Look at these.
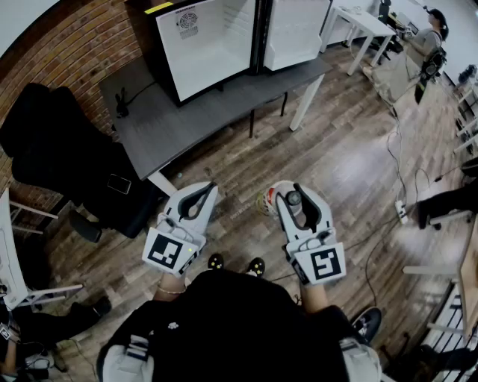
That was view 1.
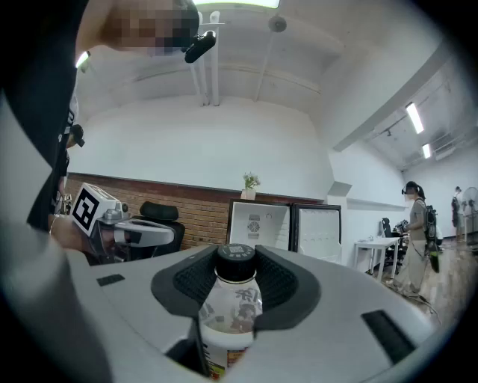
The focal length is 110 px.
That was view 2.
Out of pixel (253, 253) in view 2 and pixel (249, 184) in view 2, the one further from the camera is pixel (249, 184) in view 2.
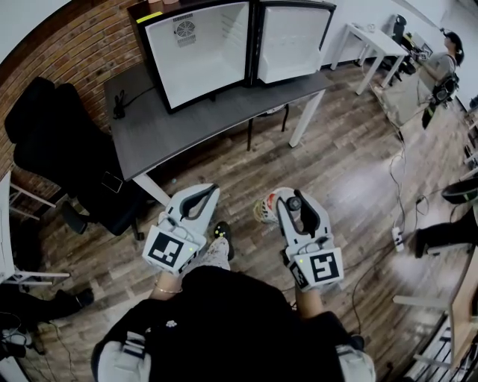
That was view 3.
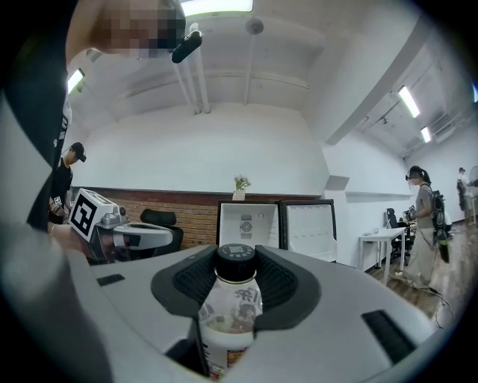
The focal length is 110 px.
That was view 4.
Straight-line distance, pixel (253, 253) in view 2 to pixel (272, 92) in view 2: 2316 mm.
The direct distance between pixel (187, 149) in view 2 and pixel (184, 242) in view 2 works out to 1132 mm.
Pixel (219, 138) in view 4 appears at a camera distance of 1490 mm.
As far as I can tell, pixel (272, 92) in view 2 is 1533 mm from the camera.
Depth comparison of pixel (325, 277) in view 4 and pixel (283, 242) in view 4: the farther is pixel (283, 242) in view 4.
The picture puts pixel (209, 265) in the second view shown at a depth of 88 mm.
